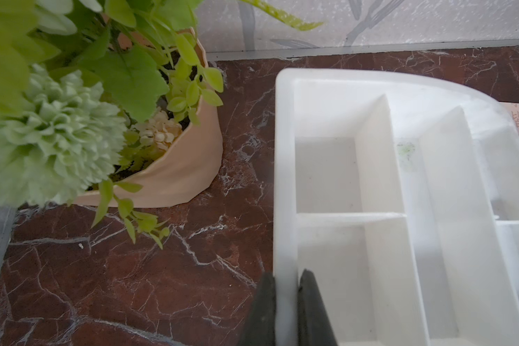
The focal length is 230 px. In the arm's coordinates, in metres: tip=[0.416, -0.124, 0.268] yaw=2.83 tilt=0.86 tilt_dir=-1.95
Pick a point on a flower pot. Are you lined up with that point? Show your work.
Flower pot: pixel (179, 175)
Spot straight below the gripper: (289, 283)
Error right in the picture ≈ -0.100 m
Error up in the picture ≈ 0.078 m
Picture right, in the arm's axes = (cos(yaw), sin(yaw)) = (cos(2.83), sin(2.83)) = (-0.952, 0.307)
Picture up, in the arm's axes = (-sin(yaw), cos(yaw)) = (-0.307, -0.952)
Move = error right × picture right + error up × picture up = -0.100 × (-0.952, 0.307) + 0.078 × (-0.307, -0.952) = (0.071, -0.105) m
Target = tip + move = (0.416, -0.124) + (0.071, -0.105) = (0.487, -0.229) m
Distance to move = √(0.071² + (-0.105)²) = 0.127 m
Lined up (within 0.02 m)? 0.127 ≥ 0.02, so no
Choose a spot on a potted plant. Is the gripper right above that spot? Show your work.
Potted plant: pixel (89, 86)
Spot straight below the gripper: (289, 283)
Error right in the picture ≈ -0.097 m
Error up in the picture ≈ 0.080 m
Picture right, in the arm's axes = (cos(yaw), sin(yaw)) = (cos(2.83), sin(2.83)) = (-0.952, 0.307)
Picture up, in the arm's axes = (-sin(yaw), cos(yaw)) = (-0.307, -0.952)
Move = error right × picture right + error up × picture up = -0.097 × (-0.952, 0.307) + 0.080 × (-0.307, -0.952) = (0.068, -0.106) m
Target = tip + move = (0.416, -0.124) + (0.068, -0.106) = (0.484, -0.230) m
Distance to move = √(0.068² + (-0.106)²) = 0.126 m
Lined up (within 0.02 m)? 0.126 ≥ 0.02, so no
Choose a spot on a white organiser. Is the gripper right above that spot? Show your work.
White organiser: pixel (488, 282)
Spot straight below the gripper: (289, 283)
Error right in the picture ≈ 0.116 m
Error up in the picture ≈ -0.004 m
Picture right, in the arm's axes = (cos(yaw), sin(yaw)) = (cos(2.83), sin(2.83)) = (-0.952, 0.307)
Picture up, in the arm's axes = (-sin(yaw), cos(yaw)) = (-0.307, -0.952)
Move = error right × picture right + error up × picture up = 0.116 × (-0.952, 0.307) + (-0.004) × (-0.307, -0.952) = (-0.109, 0.039) m
Target = tip + move = (0.416, -0.124) + (-0.109, 0.039) = (0.307, -0.085) m
Distance to move = √((-0.109)² + 0.039²) = 0.116 m
Lined up (within 0.02 m)? 0.116 ≥ 0.02, so no
